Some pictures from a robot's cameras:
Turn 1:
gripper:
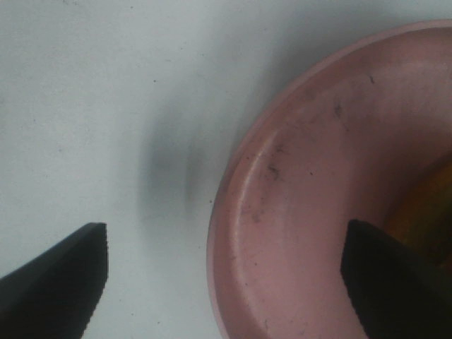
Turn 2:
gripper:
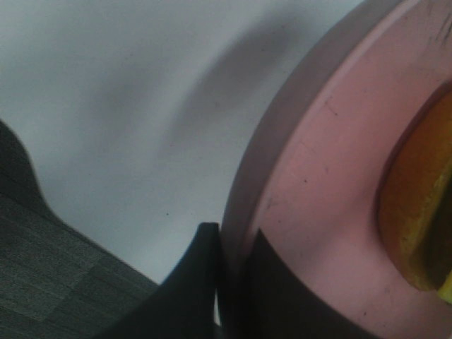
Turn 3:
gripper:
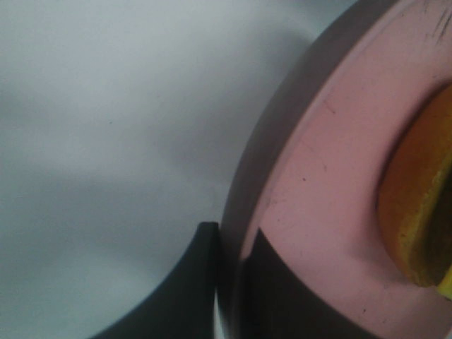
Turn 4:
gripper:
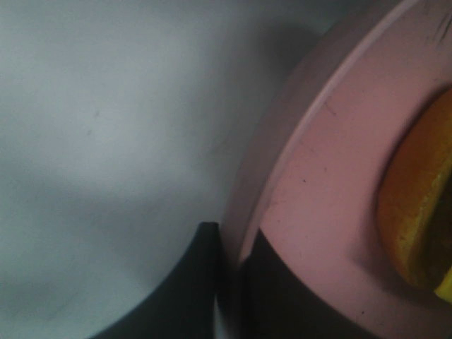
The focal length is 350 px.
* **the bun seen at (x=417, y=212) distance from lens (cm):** 13
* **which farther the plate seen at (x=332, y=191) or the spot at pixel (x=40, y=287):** spot at pixel (x=40, y=287)
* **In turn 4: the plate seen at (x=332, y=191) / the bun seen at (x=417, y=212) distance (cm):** 3
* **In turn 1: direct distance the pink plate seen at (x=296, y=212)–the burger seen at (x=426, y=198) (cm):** 6
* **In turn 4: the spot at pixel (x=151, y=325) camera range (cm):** 6
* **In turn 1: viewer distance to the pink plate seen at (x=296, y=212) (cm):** 17
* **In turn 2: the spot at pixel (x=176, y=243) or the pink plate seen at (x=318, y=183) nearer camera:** pink plate seen at (x=318, y=183)
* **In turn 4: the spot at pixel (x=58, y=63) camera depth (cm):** 16
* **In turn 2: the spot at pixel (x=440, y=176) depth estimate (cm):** 13
